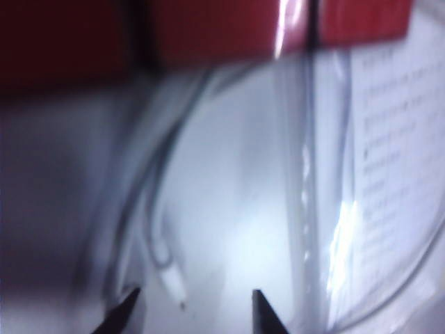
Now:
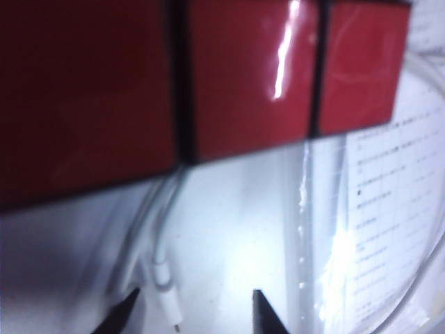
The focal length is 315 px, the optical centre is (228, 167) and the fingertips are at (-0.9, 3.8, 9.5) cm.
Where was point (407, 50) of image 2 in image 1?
out of view
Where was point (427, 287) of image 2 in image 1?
[440, 254]
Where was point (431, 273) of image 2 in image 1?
[442, 240]
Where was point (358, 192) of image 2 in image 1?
[365, 153]
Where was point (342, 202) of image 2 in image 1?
[348, 164]
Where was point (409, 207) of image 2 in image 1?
[419, 168]
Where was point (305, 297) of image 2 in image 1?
[310, 270]
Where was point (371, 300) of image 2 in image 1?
[380, 269]
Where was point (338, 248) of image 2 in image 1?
[344, 216]
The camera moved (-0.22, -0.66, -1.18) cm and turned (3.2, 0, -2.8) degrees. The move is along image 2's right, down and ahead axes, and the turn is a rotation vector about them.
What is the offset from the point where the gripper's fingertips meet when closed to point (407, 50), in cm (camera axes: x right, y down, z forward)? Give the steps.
Match in image 1: out of view, so can't triangulate
Estimated depth ≈ 12.1 cm
Right of the camera = (x − centre x) × depth / focal length = (407 − 228) × 12.1 / 315 = 6.9 cm
Down from the camera = (y − centre y) × depth / focal length = (50 − 167) × 12.1 / 315 = -4.5 cm
Offset = (right, down, depth) − fingertips = (6.9, -4.5, 12.1) − (-0.9, 3.8, 9.5) = (7.8, -8.3, 2.6) cm
Is that point where the fingertips would close? no
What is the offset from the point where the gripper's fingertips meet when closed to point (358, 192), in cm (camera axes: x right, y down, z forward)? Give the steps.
Match in image 1: (365, 153)
Lens distortion: small
Without the rotation = (365, 153) rotated by (-3.2, 0, 2.8) degrees = (365, 177)
Disparity in y = 177 − 192 = -15 px
Pixels from centre = 177 − 167 = 10 px
Depth = (focal length × move down − pixels from centre × move ahead) / disparity = (315 × (-0.66) − 10 × (-1.18)) / (-15) = (-207.9 − (-11.8)) / (-15) = -196.1 / (-15) = 13.1 cm
Right of the camera = (x − centre x) × depth / focal length = (358 − 228) × 13.1 / 315 = 5.4 cm
Down from the camera = (y − centre y) × depth / focal length = (192 − 167) × 13.1 / 315 = 1.0 cm
Offset = (right, down, depth) − fingertips = (5.4, 1.0, 13.1) − (-0.9, 3.8, 9.5) = (6.3, -2.8, 3.6) cm
Is that point where the fingertips would close? no
